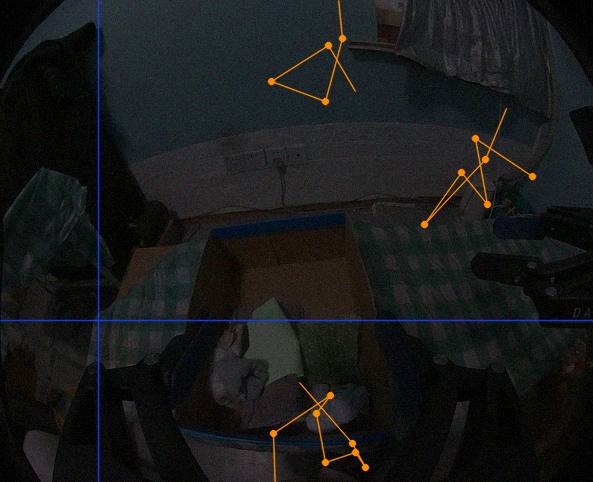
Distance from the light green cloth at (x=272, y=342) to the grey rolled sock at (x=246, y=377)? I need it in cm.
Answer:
6 centimeters
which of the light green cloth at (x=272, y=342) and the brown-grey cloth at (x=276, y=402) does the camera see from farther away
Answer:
the light green cloth
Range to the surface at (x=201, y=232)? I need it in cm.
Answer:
107 centimeters
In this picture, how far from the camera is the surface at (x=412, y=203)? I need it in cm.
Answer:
101 centimeters
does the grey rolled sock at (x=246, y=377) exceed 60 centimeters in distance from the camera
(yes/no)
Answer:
no
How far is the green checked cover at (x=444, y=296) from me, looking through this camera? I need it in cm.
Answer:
34 centimeters
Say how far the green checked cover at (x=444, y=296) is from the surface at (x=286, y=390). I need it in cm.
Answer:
31 centimeters
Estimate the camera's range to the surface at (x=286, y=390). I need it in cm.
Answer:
23 centimeters
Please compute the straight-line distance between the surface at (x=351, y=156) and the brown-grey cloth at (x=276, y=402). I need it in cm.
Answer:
87 centimeters
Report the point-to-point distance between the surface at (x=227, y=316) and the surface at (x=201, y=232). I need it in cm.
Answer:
80 centimeters
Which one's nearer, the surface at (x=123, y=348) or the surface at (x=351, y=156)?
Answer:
the surface at (x=123, y=348)
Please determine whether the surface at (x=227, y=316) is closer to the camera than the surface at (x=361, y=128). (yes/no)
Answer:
yes
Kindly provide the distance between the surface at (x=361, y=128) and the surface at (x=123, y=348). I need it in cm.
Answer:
99 centimeters
